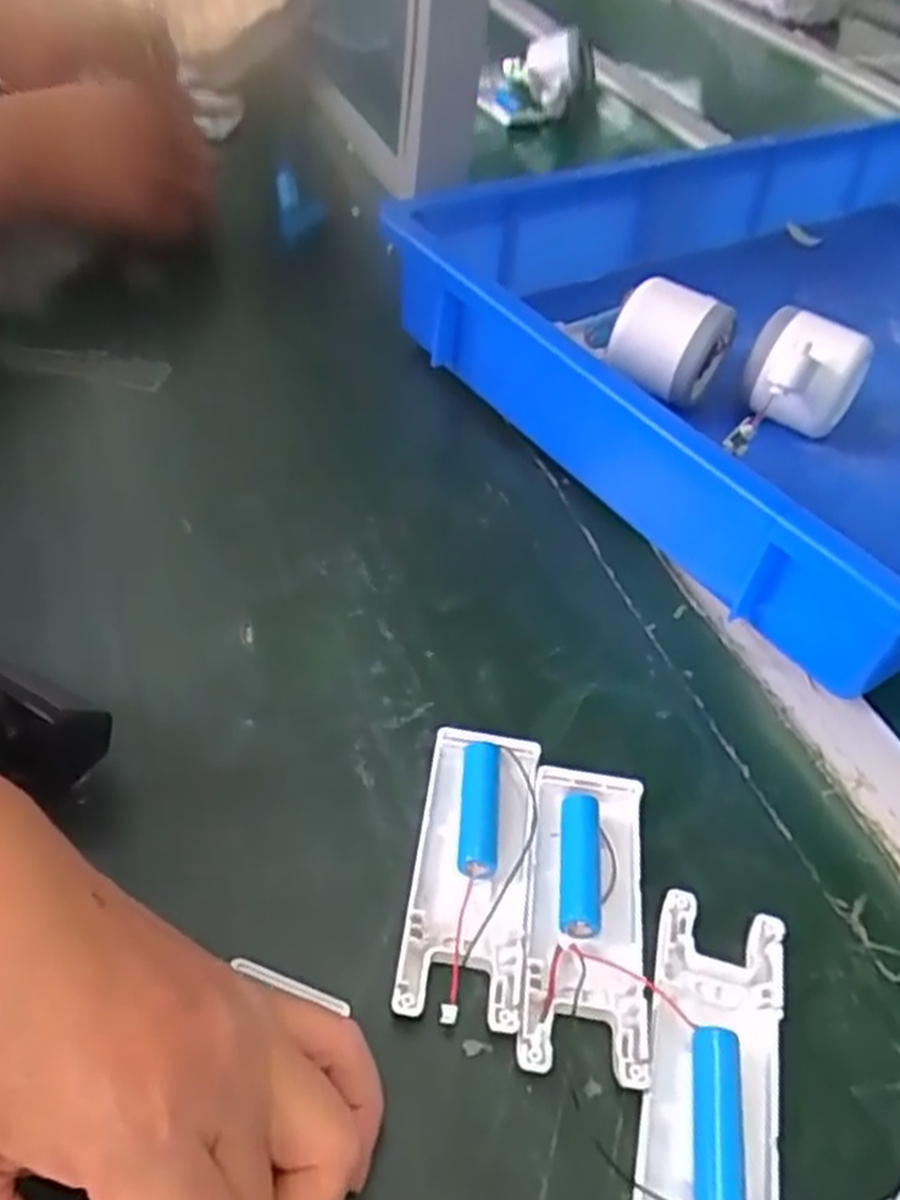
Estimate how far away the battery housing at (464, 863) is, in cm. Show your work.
Edge pixels: (466, 730), (417, 1018)
Actual size ≈ 10.0 cm
Size in pixels = √((466 - 417)² + (1018 - 730)²) = 292 px
Focal length ≈ 900 px
Depth = focal length · actual size / size in pixels = 900 · 10.0 / 292 = 30.8 cm
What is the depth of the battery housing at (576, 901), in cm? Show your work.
Edge pixels: (566, 768), (543, 1074)
Actual size ≈ 10.3 cm
Size in pixels = √((566 - 543)² + (1074 - 768)²) = 307 px
Depth = focal length · actual size / size in pixels = 900 · 10.3 / 307 = 30.2 cm
